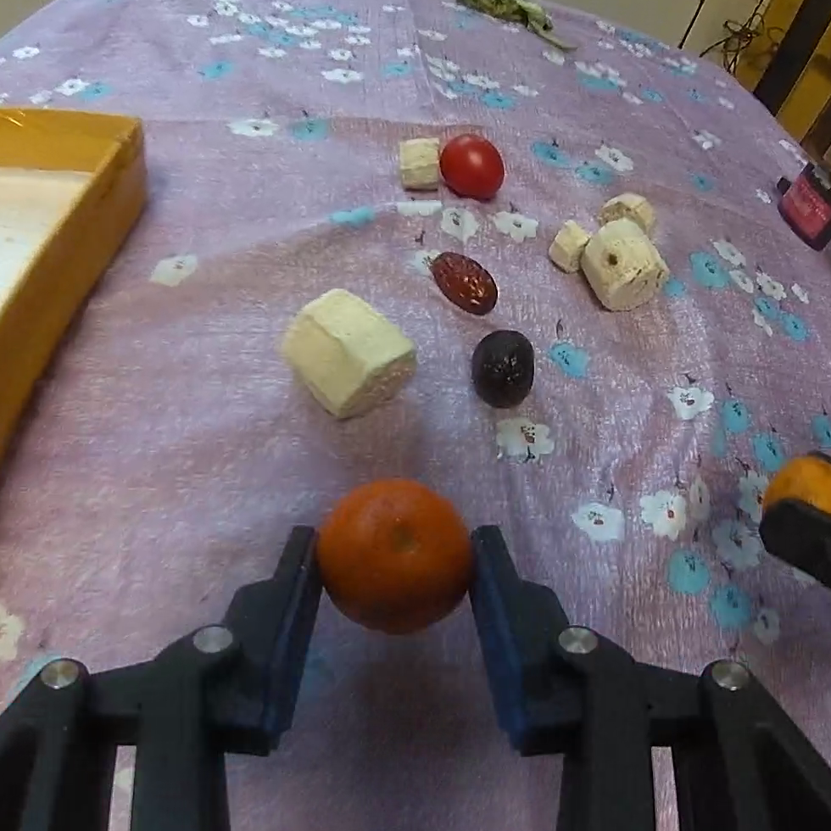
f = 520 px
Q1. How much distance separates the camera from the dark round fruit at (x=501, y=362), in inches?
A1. About 6.6 inches from the camera.

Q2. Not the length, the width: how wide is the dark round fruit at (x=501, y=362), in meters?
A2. I'd say 0.021 meters.

